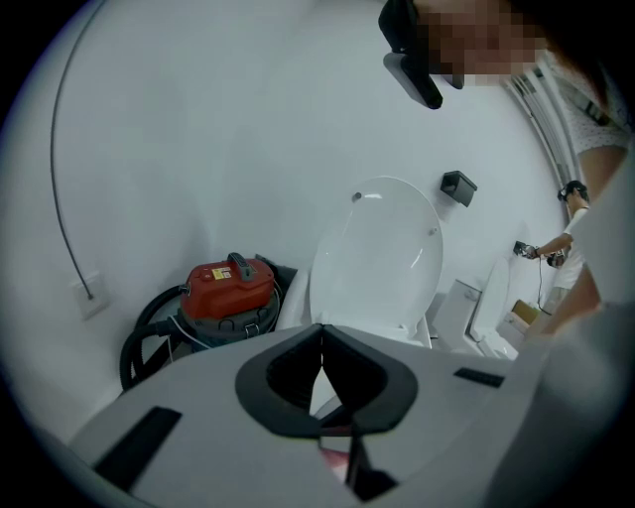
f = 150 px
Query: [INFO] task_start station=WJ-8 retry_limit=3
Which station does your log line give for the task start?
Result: The log line gives the station as WJ-8.
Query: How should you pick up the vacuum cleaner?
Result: By its top handle, keeping the hose clear.
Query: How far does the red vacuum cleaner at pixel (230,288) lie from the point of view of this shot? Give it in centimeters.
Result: The red vacuum cleaner at pixel (230,288) sits about 37 cm away.
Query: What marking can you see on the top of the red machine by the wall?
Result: There is a small yellow label on its red top.
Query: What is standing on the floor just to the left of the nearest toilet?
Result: A red and dark grey vacuum cleaner is next to it on the left.
